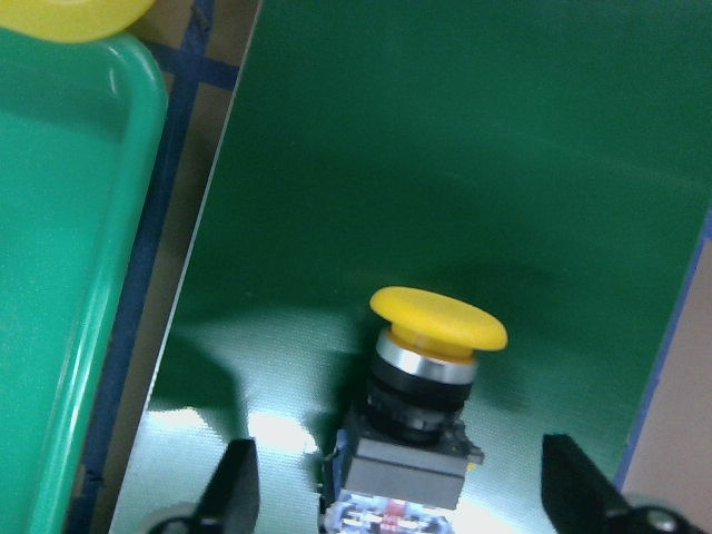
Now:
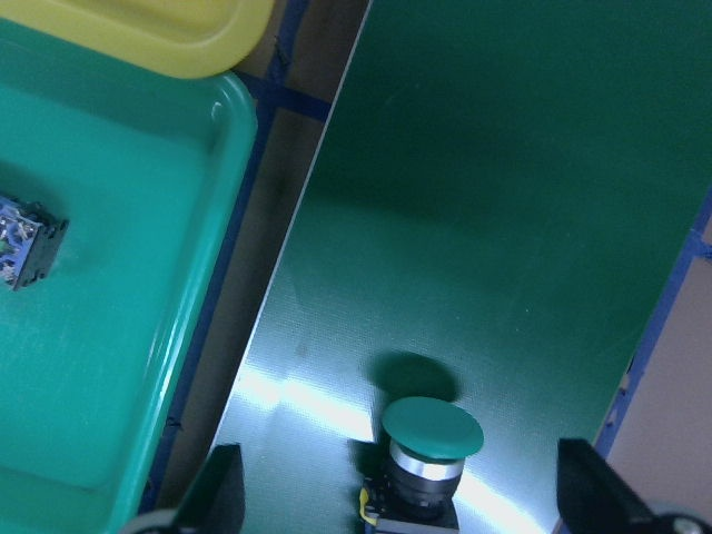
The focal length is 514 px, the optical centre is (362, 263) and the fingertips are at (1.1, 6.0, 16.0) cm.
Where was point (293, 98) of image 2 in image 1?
[215, 71]
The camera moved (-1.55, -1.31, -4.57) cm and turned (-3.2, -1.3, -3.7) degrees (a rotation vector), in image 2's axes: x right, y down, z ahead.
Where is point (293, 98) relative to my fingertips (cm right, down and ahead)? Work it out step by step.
Match in image 1: (215, 71)
Lens distortion: small
Without the rotation = (215, 71) rotated by (3.2, 1.3, 3.7) degrees = (238, 30)
Disparity in y = 30 - 98 = -68 px
Pixels from centre = 30 - 263 = -233 px
Depth = (focal length * move down - pixels from centre * move ahead) / disparity = (514 * (-1.31) - (-233) * (-4.57)) / (-68) = (-673.34 - 1064.81) / (-68) = -1738.15 / (-68) = 25.6 cm
Right of the camera = (x - centre x) * depth / focal length = (293 - 362) * 25.6 / 514 = -3.4 cm
Down from the camera = (y - centre y) * depth / focal length = (98 - 263) * 25.6 / 514 = -8.2 cm
Offset = (right, down, depth) - fingertips = (-3.4, -8.2, 25.6) - (1.1, 6.0, 16.0) = (-4.5, -14.2, 9.6) cm
Would closing now pinch that exact spot? no
